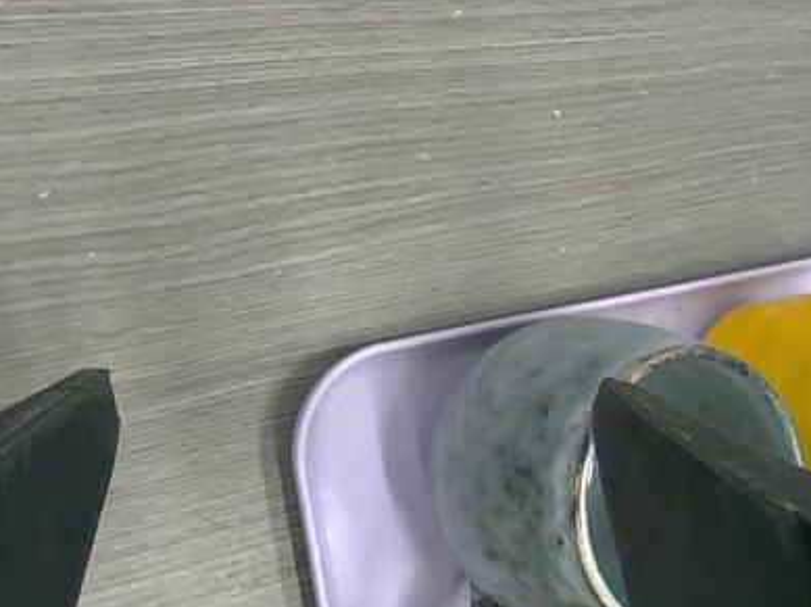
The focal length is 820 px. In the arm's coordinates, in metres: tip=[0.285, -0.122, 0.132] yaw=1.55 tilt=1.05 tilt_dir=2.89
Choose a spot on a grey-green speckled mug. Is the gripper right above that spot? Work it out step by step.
Grey-green speckled mug: pixel (515, 482)
Going straight down, the gripper lands at: (214, 393)
Gap right in the picture ≈ 0.064 m
Gap up in the picture ≈ -0.023 m
Picture right, in the arm's axes = (cos(yaw), sin(yaw)) = (cos(1.55), sin(1.55)) = (0.021, 1.000)
Picture up, in the arm's axes = (-sin(yaw), cos(yaw)) = (-1.000, 0.021)
Move = gap right × picture right + gap up × picture up = 0.064 × (0.021, 1.000) + (-0.023) × (-1.000, 0.021) = (0.024, 0.064) m
New position = tip + move = (0.285, -0.122) + (0.024, 0.064) = (0.309, -0.058) m
Distance to move = √(0.024² + 0.064²) = 0.068 m
Lined up (within 0.02 m)? 0.068 ≥ 0.02, so no
